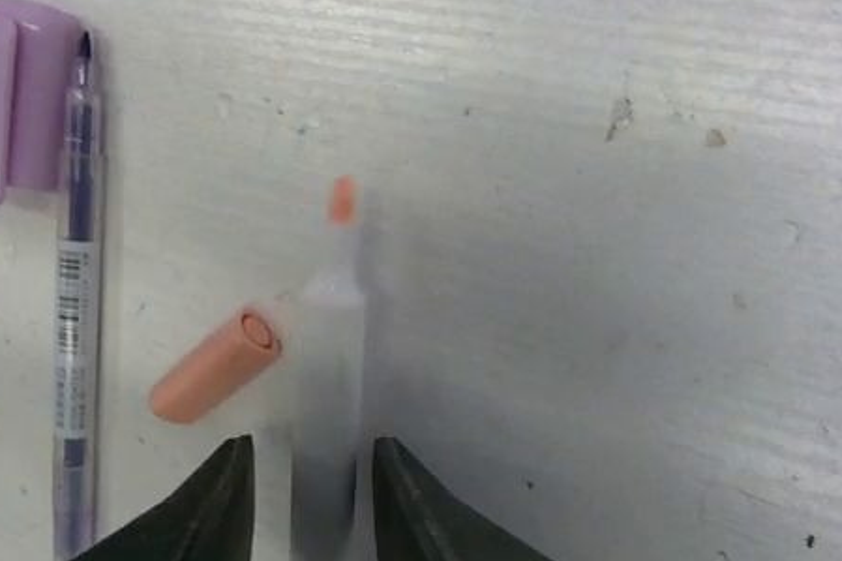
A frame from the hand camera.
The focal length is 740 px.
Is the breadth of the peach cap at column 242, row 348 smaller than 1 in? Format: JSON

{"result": true}

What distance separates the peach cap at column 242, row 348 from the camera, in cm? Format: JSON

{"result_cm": 15.9}

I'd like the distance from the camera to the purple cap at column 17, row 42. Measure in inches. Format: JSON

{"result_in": 6.1}

